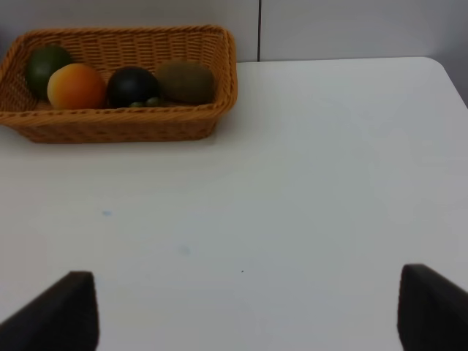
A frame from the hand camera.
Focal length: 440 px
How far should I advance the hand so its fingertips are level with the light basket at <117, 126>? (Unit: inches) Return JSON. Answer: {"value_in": 15.6}
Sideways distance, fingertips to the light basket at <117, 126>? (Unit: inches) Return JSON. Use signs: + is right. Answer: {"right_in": -5.4}
